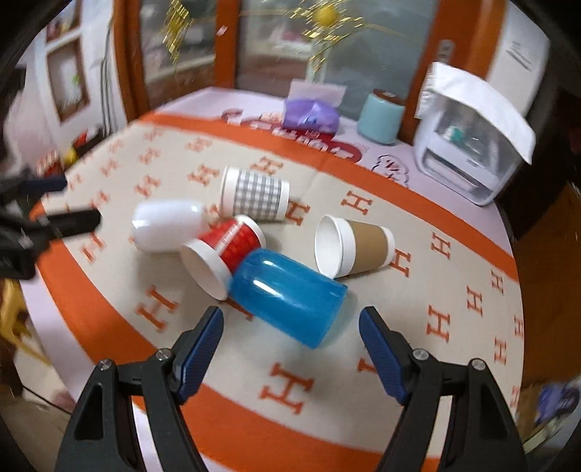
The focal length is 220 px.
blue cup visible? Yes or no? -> yes
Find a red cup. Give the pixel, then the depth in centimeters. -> column 223, row 250, 20.4 cm
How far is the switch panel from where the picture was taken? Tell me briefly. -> I can't see the switch panel here.
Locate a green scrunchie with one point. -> I can't tell, because I don't see any green scrunchie.
